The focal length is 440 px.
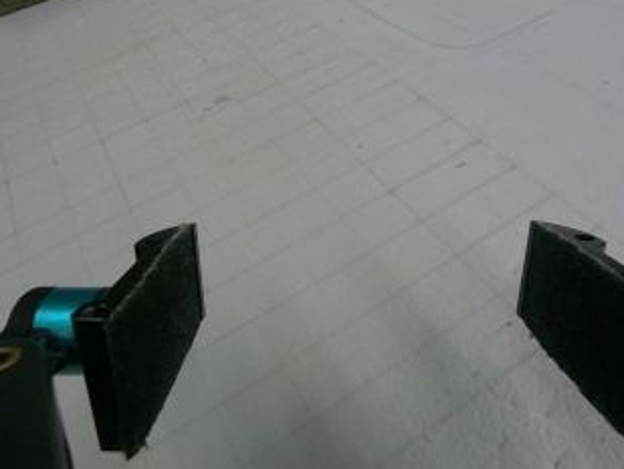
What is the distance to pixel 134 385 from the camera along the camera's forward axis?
72mm

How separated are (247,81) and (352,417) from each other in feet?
0.60

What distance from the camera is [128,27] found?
0.30 meters

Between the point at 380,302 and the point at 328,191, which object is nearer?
the point at 380,302

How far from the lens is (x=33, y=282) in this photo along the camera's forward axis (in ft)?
0.57

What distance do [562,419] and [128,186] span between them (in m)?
0.19

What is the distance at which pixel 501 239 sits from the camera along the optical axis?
15.7 centimetres

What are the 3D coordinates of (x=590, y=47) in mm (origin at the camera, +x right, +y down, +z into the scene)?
(141, -94, 219)

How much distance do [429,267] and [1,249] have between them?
7.01 inches

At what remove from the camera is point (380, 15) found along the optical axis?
26.6 cm

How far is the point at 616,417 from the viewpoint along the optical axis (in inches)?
2.90

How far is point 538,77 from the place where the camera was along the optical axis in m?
0.21

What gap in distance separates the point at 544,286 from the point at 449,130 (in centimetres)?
11.8

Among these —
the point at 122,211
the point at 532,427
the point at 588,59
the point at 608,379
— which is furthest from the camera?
the point at 588,59

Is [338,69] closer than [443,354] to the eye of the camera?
No

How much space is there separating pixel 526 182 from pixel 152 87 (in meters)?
0.20

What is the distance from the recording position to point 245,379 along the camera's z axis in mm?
139

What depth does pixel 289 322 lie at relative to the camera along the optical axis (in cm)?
14.9

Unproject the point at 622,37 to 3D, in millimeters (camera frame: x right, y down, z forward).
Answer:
(159, -101, 221)

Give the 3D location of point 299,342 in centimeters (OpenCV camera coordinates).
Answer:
(-0.4, 3.5, 14.4)

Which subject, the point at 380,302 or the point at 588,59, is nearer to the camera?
the point at 380,302

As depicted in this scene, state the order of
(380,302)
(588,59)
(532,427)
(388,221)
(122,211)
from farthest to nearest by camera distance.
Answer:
(588,59) → (122,211) → (388,221) → (380,302) → (532,427)

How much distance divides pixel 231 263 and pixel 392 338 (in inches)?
2.61
